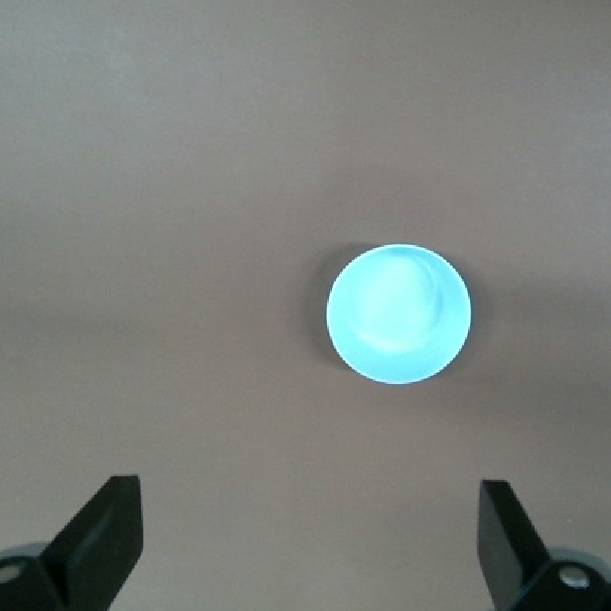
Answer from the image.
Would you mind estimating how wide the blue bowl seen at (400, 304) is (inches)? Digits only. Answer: 4.8
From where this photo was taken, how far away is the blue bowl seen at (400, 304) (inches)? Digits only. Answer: 20.4
